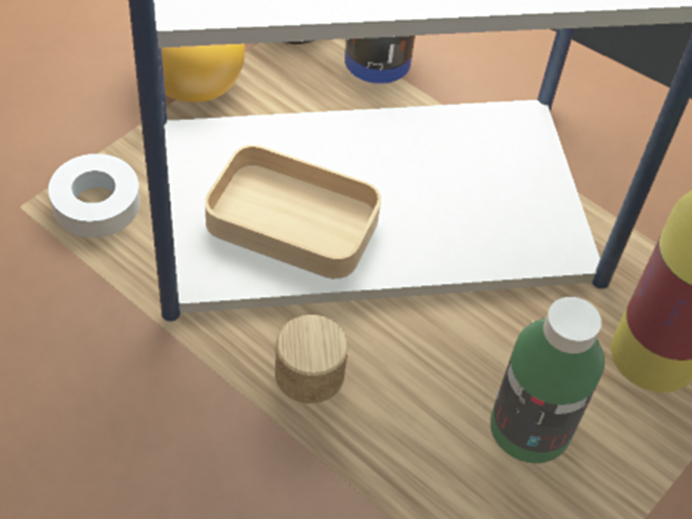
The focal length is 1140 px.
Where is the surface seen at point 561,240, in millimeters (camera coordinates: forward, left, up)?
(826, -155, 14)

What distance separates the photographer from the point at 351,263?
0.783m

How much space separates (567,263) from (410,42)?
0.226 metres

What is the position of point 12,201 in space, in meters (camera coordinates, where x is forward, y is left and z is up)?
(0.827, 0.244, 0.042)

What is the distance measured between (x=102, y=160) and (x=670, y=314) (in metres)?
0.413

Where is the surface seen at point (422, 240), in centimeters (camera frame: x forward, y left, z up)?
(81.7, -5.4, 1.4)

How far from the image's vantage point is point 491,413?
29.15 inches

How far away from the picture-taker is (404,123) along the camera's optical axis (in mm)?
887

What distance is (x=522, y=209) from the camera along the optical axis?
33.12 inches

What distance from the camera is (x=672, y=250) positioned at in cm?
67.6

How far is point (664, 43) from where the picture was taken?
2027 mm

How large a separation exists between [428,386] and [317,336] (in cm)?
8.5

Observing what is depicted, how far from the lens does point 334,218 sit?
82.0cm

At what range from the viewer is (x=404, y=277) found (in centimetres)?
79.5

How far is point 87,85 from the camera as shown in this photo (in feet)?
2.971

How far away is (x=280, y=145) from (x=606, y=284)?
26.2cm
